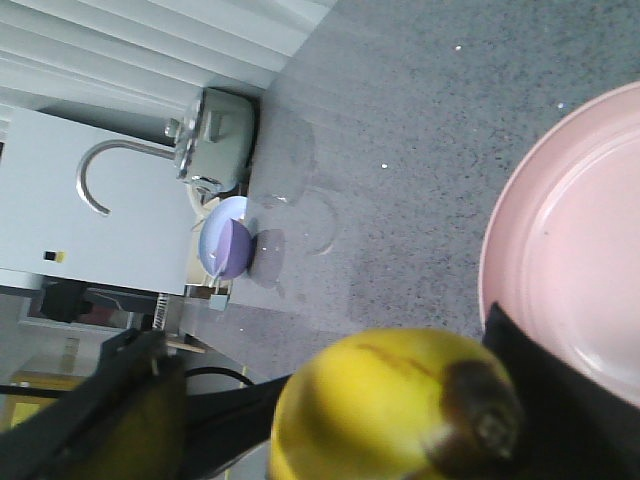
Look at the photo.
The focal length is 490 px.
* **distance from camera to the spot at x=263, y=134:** 3.8 ft
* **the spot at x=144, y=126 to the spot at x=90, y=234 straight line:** 1.3 ft
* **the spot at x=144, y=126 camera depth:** 5.1 ft
